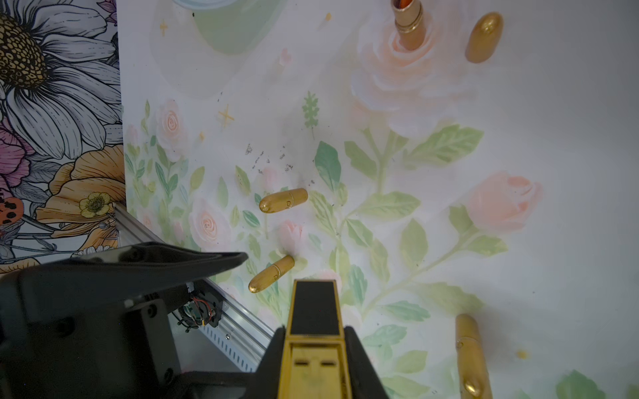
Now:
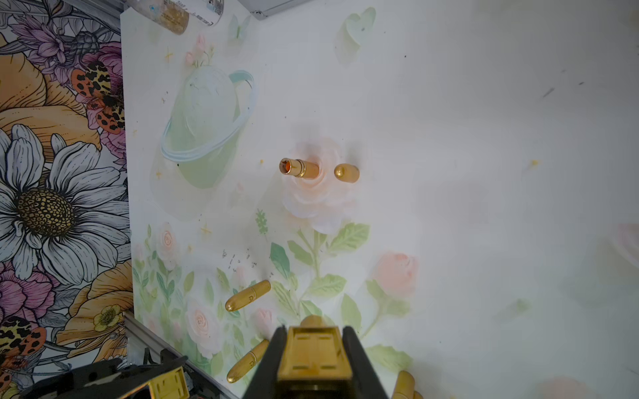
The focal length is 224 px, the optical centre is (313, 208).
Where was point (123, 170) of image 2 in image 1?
[111, 20]
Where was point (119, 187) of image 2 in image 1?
[106, 45]
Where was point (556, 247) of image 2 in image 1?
out of view
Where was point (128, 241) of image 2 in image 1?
[118, 122]
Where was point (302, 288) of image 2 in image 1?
[352, 204]
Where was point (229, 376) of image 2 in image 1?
[251, 285]
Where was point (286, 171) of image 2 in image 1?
[400, 7]
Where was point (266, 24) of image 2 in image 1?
out of view
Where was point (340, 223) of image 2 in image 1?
[436, 124]
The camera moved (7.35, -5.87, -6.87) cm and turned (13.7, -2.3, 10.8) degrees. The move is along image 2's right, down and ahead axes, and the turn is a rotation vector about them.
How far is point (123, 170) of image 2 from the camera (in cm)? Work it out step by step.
Match in image 1: (111, 20)
Lens distortion: small, but non-square pixels can throw off triangulation
Depth by eye ~ 60.0 cm
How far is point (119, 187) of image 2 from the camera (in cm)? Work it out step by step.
Match in image 1: (106, 45)
Lens distortion: small, but non-square pixels can throw off triangulation
Depth by eye ~ 59.6 cm
